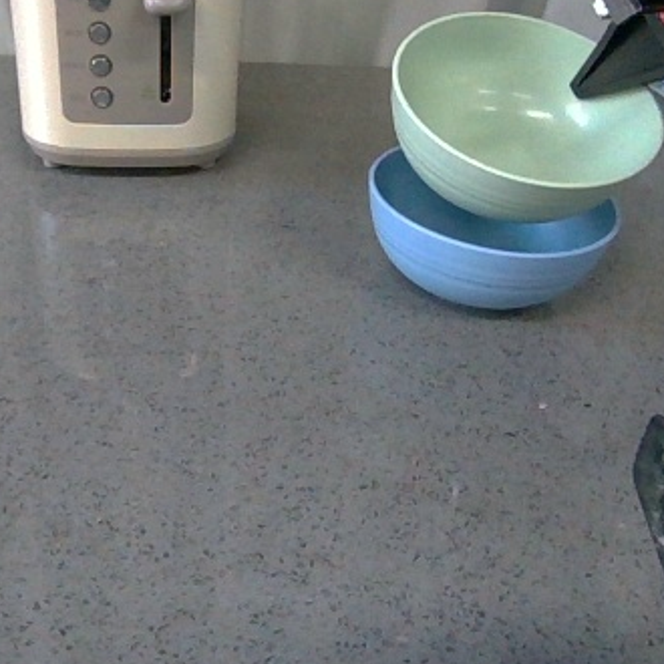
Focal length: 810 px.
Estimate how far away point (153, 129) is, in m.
0.530
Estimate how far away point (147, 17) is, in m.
0.487
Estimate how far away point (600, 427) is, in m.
0.367
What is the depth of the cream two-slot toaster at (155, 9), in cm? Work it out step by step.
Physical span ≈ 14.1 cm
Endpoints: (13, 9), (240, 9)
Apparent span = 240 - 13 = 227 px
Distance = focal length · physical span / apparent span = 810 · 14.1 / 227 = 50.3 cm
